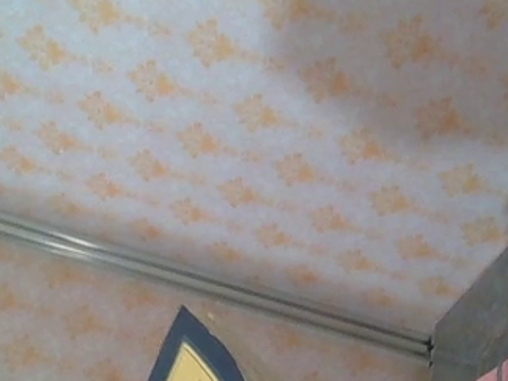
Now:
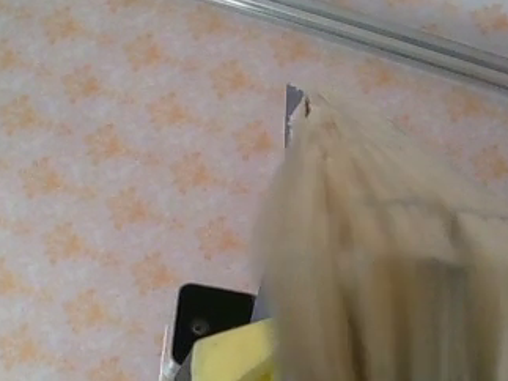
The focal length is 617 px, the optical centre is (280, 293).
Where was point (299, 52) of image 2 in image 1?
[144, 298]
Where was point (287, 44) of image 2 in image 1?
[133, 292]
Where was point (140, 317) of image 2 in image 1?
out of view
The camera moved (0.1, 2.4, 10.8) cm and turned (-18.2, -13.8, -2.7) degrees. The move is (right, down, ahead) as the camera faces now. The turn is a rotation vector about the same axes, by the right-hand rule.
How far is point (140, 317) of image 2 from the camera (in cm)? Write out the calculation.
In image 1: out of view, so can't triangulate
Estimated depth ≈ 76.9 cm
